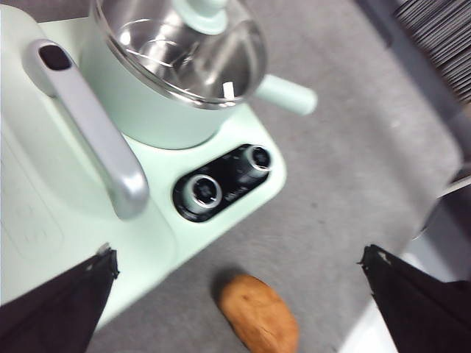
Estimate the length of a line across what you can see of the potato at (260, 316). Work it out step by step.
Real size: about 5.7 cm
Edge pixels: (237, 334), (283, 301)
Size in pixels = sqrt((283 - 237)^2 + (334 - 301)^2) = 57 px
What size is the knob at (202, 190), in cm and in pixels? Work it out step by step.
Real size: about 3.7 cm
Edge pixels: (202, 174), (202, 213)
Size in pixels = 213 - 174 = 39 px
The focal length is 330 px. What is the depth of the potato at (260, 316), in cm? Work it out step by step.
Depth = focal length * real size / size in pixels = 330 * 5.7 / 57 = 33.0 cm
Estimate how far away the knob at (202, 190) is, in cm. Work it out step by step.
Depth = focal length * real size / size in pixels = 330 * 3.7 / 39 = 31.3 cm
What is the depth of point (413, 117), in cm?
74.2
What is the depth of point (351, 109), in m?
0.632
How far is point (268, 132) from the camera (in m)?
0.500
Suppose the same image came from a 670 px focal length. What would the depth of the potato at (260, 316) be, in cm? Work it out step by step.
Depth = focal length * real size / size in pixels = 670 * 5.7 / 57 = 67.0 cm
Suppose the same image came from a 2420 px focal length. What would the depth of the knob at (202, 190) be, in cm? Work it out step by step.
Depth = focal length * real size / size in pixels = 2420 * 3.7 / 39 = 229.6 cm
